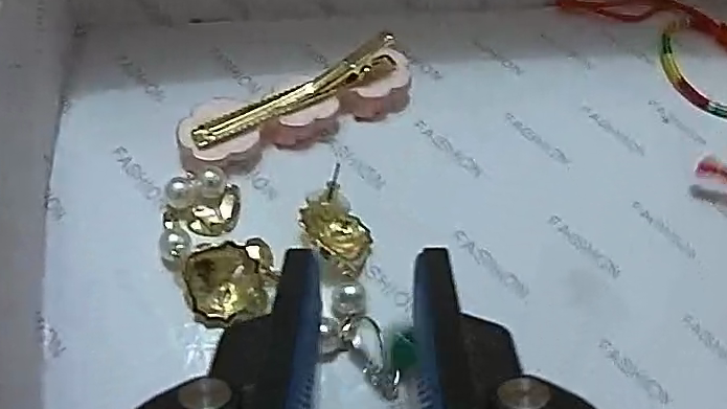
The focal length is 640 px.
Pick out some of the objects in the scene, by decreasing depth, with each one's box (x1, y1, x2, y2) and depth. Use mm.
- pink hair clip: [177, 32, 411, 169], 169 mm
- gold pearl earring: [298, 165, 373, 280], 142 mm

